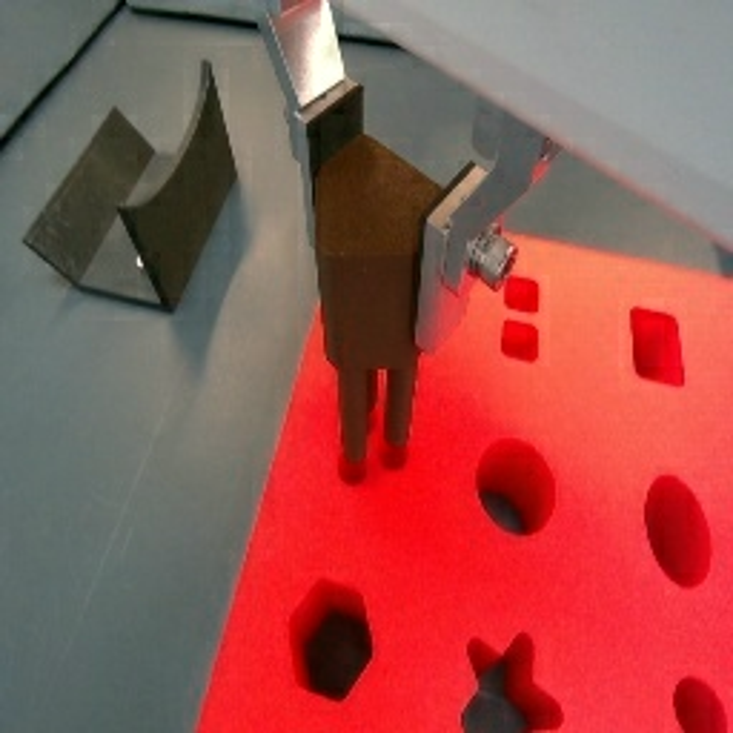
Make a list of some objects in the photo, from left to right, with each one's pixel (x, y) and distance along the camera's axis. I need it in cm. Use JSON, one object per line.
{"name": "dark gray curved bracket", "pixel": [130, 221], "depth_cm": 26.5}
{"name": "red board with holes", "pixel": [559, 513], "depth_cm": 19.6}

